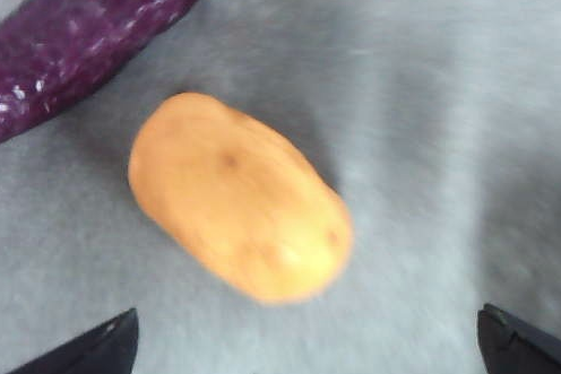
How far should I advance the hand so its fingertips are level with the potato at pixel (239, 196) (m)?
0.060 m.
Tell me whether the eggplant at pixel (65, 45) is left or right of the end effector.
Left.
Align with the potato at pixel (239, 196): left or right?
Left.
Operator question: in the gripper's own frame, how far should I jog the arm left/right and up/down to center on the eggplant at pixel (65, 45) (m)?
Left by 0.092 m, up by 0.065 m.
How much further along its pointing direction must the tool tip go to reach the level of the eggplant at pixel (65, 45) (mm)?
91 mm.
